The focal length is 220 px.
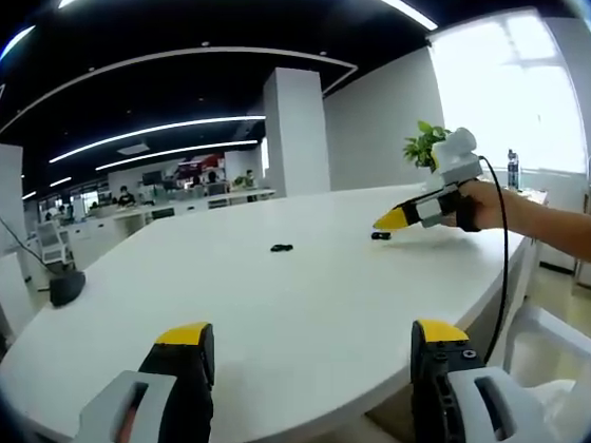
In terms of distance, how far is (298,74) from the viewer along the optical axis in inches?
112.15

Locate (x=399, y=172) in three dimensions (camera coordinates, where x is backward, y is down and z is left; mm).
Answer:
(-2796, -679, -1426)

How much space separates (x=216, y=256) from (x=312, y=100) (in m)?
3.303

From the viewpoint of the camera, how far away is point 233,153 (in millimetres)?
5213

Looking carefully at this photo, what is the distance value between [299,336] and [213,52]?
134.71 inches

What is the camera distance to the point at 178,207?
7.463 feet

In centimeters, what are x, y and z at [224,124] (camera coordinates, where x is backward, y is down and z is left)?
(-491.2, -234.7, 175.7)

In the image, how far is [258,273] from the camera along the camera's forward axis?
257mm

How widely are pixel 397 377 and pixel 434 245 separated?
23.5 centimetres

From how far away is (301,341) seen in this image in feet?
0.439

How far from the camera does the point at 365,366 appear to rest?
0.333 ft

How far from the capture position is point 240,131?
16.895 feet

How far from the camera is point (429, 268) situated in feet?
0.684

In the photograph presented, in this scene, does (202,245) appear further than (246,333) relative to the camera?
Yes

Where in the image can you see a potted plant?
[425, 143]

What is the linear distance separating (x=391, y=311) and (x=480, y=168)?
0.254 metres

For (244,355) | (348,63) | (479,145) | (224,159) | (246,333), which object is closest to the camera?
(244,355)

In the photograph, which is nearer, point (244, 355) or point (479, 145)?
point (244, 355)
